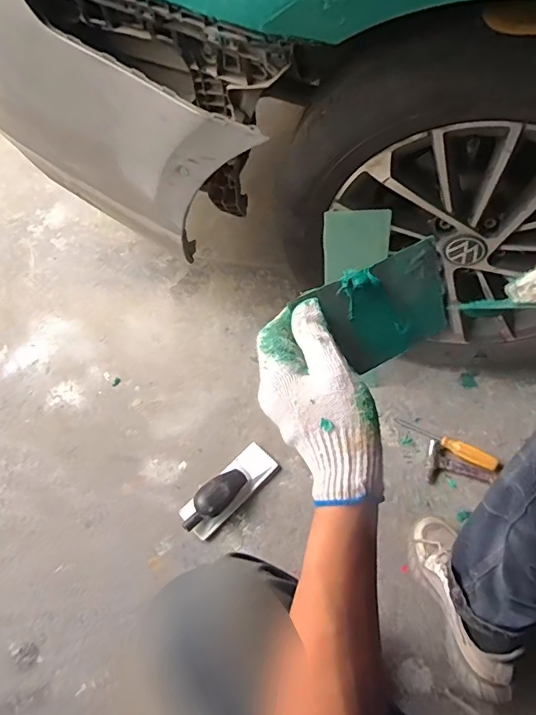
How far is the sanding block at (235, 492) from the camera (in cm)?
92.0
